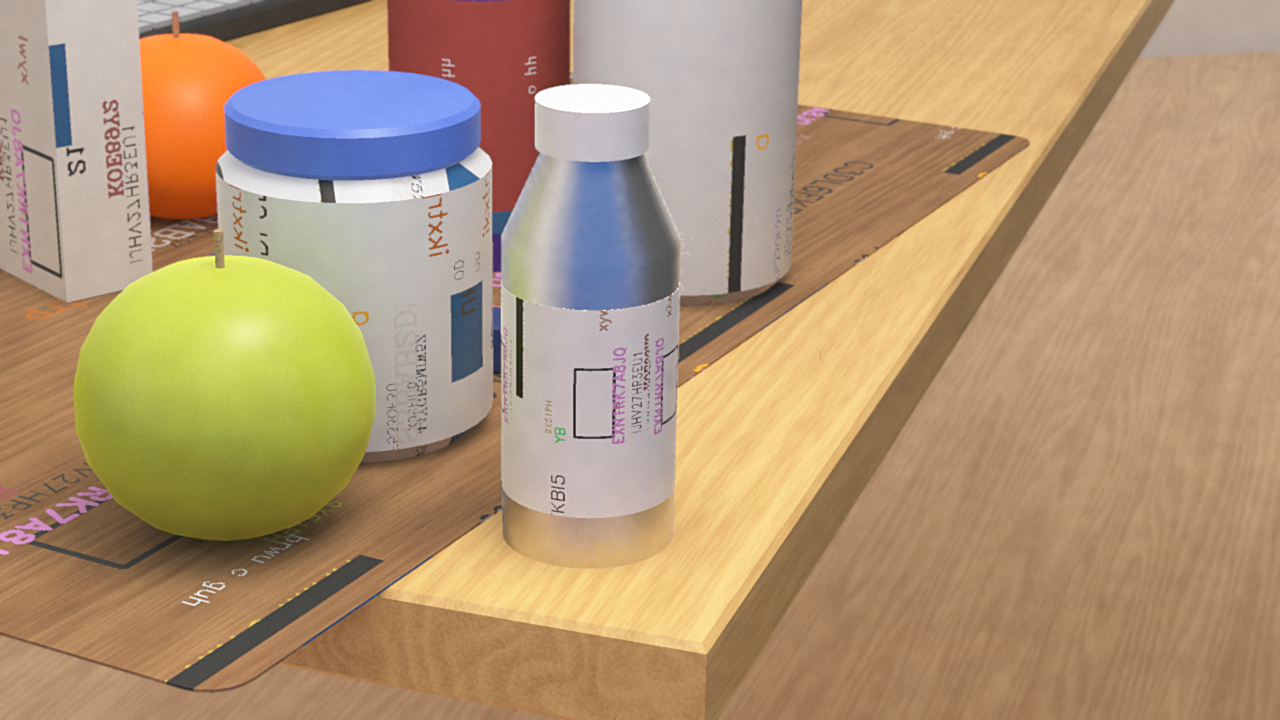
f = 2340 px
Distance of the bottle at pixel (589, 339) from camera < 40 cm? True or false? false
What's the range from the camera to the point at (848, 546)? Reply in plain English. That's 236.4 cm.
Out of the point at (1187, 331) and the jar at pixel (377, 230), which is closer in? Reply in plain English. The jar at pixel (377, 230) is nearer the lens.
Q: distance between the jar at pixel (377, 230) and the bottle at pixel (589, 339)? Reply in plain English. About 8.9 cm apart.
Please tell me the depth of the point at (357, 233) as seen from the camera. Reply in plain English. I'd estimate 66.4 cm.
